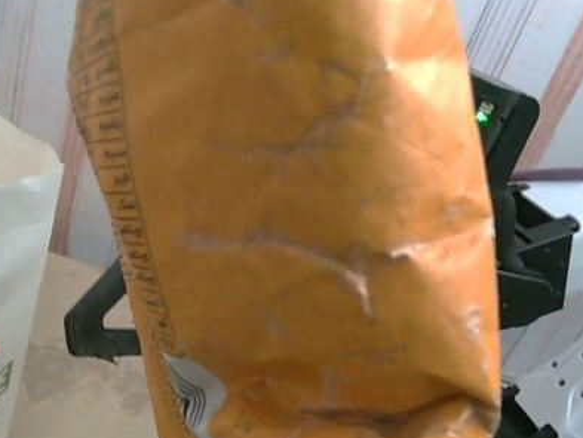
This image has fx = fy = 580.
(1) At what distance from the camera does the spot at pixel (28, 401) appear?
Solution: approximately 48.7 cm
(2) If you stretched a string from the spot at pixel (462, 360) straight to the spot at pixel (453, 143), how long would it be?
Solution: approximately 2.5 cm
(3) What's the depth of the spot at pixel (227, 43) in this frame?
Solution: approximately 6.7 cm
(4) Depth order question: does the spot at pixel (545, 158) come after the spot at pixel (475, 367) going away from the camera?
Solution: yes
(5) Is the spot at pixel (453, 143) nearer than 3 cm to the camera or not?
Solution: no
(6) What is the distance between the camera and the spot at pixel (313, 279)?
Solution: approximately 6.8 cm
